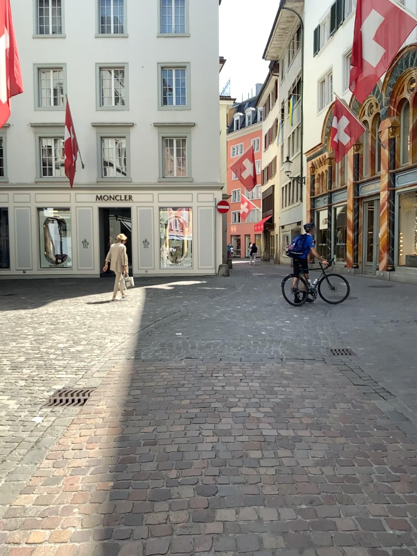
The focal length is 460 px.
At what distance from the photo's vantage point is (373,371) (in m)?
4.90

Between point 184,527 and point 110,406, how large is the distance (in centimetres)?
186

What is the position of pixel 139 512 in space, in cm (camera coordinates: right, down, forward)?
(-37, 124, 243)

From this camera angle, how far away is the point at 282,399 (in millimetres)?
4094

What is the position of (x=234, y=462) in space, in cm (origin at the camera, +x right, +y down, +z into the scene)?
(16, 118, 294)

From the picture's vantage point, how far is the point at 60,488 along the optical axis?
2678 millimetres

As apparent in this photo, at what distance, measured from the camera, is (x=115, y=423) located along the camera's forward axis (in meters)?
3.62

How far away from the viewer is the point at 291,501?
2508mm

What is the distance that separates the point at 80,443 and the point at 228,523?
4.54 ft

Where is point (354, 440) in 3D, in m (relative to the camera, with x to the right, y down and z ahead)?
(1.02, 1.16, 3.28)

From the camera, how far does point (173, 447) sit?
10.4 ft

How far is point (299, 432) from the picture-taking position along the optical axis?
3.41m

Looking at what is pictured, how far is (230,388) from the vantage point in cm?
441

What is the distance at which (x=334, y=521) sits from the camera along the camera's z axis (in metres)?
2.34
